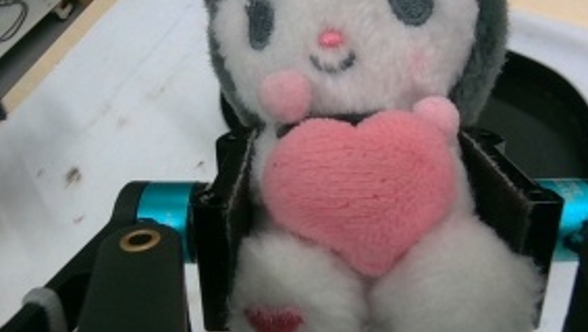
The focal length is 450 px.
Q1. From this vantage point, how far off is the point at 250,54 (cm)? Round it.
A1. 9cm.

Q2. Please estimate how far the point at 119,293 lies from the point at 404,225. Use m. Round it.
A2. 0.04m.

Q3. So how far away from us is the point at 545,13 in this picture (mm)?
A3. 352mm.

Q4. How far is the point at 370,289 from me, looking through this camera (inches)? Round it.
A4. 3in.

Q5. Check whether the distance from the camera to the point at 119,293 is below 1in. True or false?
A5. False.

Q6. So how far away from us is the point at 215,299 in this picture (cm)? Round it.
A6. 8cm.

